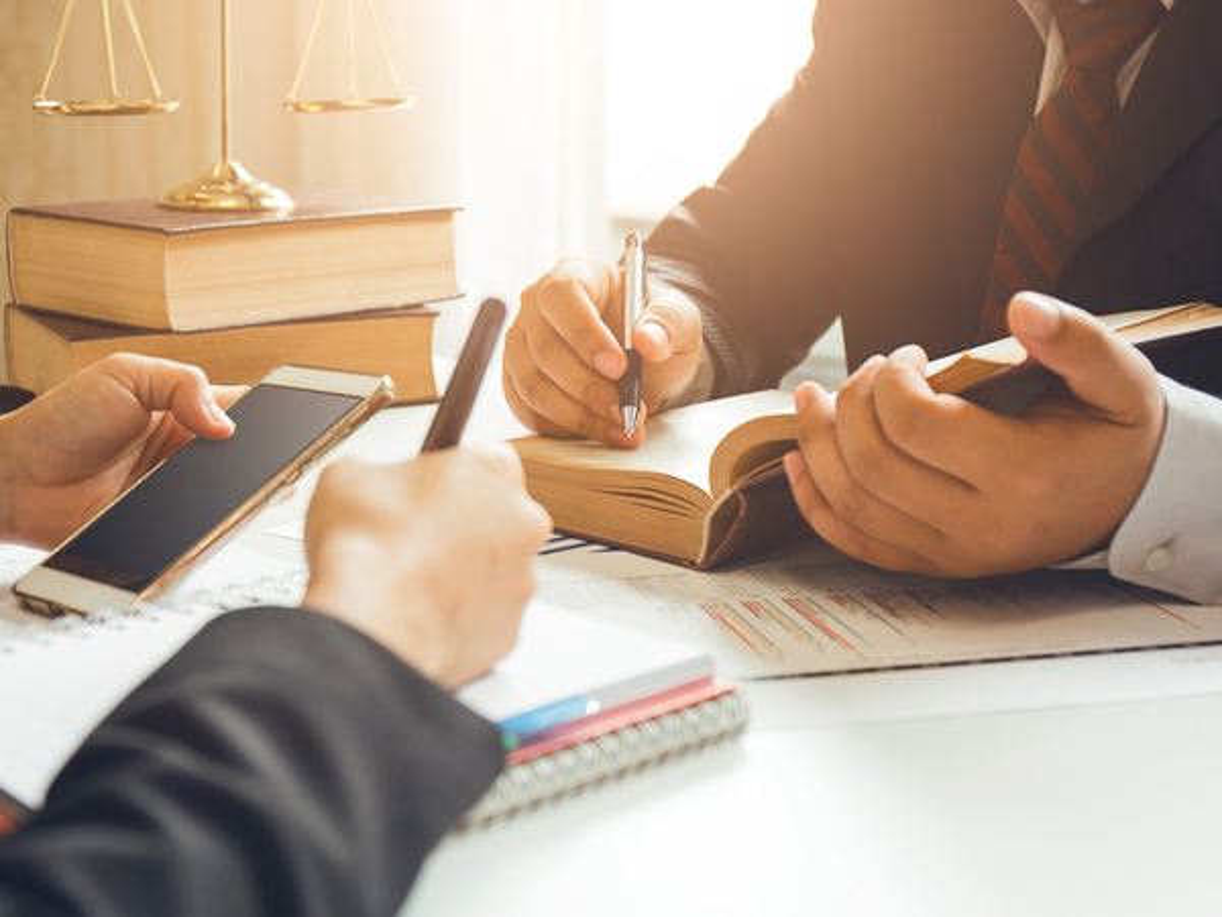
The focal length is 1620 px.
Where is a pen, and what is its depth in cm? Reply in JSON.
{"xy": [628, 322], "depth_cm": 74.1}
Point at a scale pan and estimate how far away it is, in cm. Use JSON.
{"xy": [102, 106], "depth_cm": 86.2}
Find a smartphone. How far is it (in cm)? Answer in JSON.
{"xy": [204, 494], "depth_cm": 59.1}
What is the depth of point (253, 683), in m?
0.428
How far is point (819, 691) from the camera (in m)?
0.531
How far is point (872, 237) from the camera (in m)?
0.936
